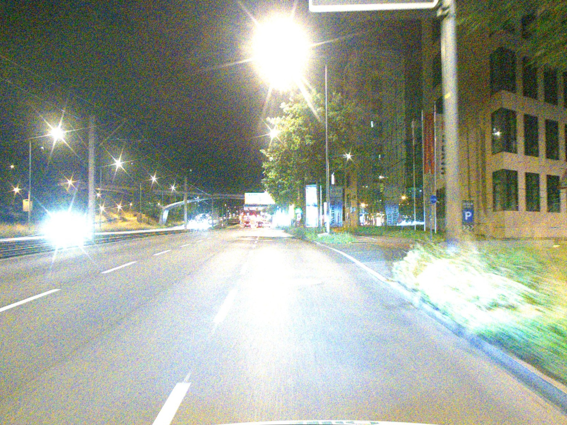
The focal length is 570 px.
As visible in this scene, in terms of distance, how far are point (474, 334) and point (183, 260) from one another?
38.9ft

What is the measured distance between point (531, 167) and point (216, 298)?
2993cm

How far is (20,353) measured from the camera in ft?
20.0

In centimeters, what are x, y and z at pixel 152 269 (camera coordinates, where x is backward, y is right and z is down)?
(-1446, -327, 136)

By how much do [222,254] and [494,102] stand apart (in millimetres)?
21348

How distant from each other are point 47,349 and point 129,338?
928 mm

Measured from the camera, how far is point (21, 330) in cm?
718

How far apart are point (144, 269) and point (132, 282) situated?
2.57 m

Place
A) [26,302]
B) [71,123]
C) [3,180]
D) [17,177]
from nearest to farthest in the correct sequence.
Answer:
[26,302] < [71,123] < [3,180] < [17,177]

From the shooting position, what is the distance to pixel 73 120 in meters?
35.5

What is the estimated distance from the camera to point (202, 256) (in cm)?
1959

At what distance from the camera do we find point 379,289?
11.3 metres

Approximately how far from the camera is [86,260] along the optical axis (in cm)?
1651

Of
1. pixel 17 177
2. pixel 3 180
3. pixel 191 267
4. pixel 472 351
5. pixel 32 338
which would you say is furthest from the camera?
pixel 17 177

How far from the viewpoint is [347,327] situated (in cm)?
755

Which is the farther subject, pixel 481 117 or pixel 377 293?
pixel 481 117

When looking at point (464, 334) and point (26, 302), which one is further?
point (26, 302)

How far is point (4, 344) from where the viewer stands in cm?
653

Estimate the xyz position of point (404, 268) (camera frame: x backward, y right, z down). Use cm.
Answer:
(-1188, 253, 113)

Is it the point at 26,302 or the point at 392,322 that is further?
the point at 26,302

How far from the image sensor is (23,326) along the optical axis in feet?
24.7

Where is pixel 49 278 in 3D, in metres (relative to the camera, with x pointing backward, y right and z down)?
(-12.14, -4.87, 1.32)

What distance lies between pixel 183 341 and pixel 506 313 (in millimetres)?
3654
